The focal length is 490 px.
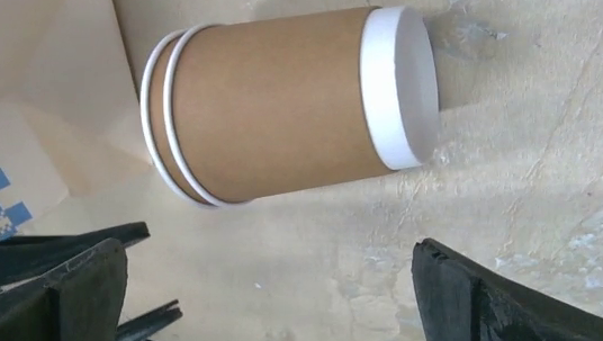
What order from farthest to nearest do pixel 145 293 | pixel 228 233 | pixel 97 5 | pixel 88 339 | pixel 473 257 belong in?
1. pixel 145 293
2. pixel 228 233
3. pixel 97 5
4. pixel 473 257
5. pixel 88 339

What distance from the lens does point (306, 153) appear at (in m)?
0.188

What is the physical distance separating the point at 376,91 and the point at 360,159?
0.027 metres

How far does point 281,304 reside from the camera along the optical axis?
0.354 meters

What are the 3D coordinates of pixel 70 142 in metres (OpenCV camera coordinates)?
(-0.159, -0.019, 0.327)

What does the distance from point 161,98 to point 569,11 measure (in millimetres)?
158

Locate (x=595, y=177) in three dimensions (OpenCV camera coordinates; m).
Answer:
(0.119, 0.003, 0.204)

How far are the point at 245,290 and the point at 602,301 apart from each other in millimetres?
235

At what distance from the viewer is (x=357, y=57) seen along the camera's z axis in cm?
17.1

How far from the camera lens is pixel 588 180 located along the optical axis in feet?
0.675

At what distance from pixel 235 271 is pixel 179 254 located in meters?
0.063

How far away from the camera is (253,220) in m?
0.330

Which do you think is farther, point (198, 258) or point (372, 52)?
point (198, 258)

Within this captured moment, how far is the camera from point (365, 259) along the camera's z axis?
0.291 m

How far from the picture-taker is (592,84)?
0.626 ft

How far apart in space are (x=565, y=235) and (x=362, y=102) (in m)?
0.119

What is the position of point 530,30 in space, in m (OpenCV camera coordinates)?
(0.087, -0.053, 0.194)

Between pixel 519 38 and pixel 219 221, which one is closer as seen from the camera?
pixel 519 38

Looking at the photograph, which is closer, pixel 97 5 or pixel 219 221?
pixel 97 5

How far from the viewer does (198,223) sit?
367 millimetres

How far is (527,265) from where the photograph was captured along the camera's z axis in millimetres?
237

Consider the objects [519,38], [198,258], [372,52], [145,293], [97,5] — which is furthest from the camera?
[145,293]

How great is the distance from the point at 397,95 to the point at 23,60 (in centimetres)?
24.3
